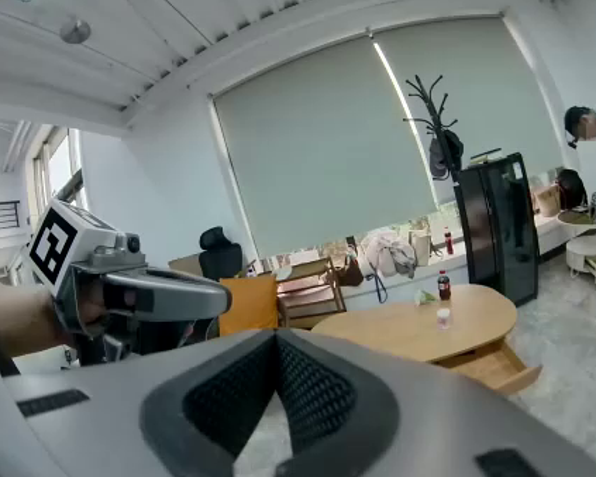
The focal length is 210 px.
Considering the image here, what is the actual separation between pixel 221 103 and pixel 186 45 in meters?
0.69

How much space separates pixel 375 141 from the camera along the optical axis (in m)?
1.73

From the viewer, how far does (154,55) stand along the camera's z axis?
135.0 cm

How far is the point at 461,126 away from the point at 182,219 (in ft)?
9.27

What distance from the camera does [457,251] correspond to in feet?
5.41

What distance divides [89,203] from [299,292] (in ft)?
10.80

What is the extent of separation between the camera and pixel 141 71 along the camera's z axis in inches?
57.15

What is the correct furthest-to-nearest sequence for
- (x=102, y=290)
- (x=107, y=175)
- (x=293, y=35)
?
(x=107, y=175)
(x=293, y=35)
(x=102, y=290)

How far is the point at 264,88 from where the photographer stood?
1.81 metres

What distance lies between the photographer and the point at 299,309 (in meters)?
1.85

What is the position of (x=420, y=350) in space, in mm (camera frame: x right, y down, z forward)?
(483, 439, 731)

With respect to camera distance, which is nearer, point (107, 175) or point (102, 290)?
point (102, 290)

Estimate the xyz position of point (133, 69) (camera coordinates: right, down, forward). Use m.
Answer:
(-1.595, -1.652, 1.365)

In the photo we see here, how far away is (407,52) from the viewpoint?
1488mm

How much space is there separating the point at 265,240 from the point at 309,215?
1.666 feet

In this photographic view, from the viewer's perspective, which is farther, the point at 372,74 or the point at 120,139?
the point at 120,139

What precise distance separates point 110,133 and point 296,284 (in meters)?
2.79

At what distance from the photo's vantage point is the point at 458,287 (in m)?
1.04

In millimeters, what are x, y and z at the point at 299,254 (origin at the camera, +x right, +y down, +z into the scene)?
(17, 187, 2442)

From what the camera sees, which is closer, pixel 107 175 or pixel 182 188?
pixel 182 188

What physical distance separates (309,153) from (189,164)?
3.888 ft

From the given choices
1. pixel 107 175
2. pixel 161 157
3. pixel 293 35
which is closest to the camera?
pixel 293 35

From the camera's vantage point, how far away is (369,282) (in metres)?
1.74
